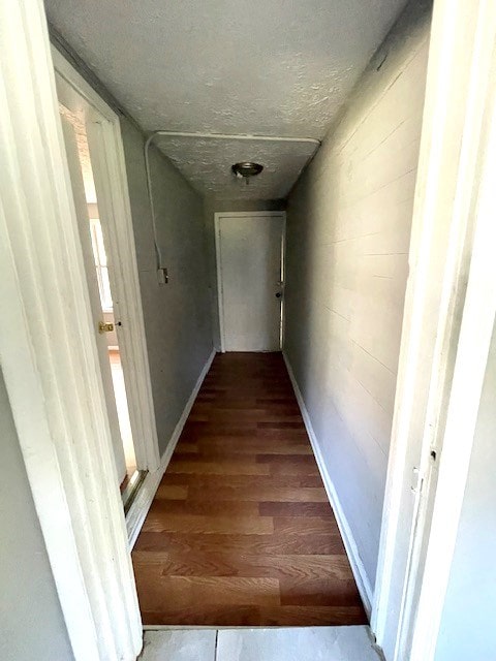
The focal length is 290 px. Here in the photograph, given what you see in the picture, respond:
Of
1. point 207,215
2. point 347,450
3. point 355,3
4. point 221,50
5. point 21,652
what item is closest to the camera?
point 21,652

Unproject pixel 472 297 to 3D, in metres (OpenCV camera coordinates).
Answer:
(0.43, -0.06, 0.55)

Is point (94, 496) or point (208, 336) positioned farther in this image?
point (208, 336)

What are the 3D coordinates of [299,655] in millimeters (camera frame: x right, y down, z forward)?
(176, 1116, 986)

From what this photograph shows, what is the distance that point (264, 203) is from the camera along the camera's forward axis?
11.8ft

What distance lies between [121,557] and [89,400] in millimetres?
536

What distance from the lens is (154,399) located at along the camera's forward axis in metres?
1.73

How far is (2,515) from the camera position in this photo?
57cm

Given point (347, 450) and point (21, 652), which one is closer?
point (21, 652)

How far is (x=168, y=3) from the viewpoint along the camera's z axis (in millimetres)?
787

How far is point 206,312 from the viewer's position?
3.54 meters

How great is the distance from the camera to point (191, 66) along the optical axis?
105cm

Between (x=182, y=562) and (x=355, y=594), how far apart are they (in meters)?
0.75

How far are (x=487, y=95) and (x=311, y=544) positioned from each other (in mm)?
1677

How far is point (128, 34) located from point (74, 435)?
121 cm

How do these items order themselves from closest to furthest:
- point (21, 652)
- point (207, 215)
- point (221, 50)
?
point (21, 652) → point (221, 50) → point (207, 215)

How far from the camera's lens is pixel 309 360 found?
2232 mm

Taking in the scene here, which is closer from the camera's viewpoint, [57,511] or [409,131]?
[57,511]

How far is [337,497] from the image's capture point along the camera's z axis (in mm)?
1513

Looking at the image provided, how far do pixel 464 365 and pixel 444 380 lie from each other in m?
0.06

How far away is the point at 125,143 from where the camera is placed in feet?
4.70

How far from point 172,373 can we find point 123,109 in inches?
61.2

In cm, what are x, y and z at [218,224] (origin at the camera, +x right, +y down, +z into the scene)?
(-38, -135, 367)
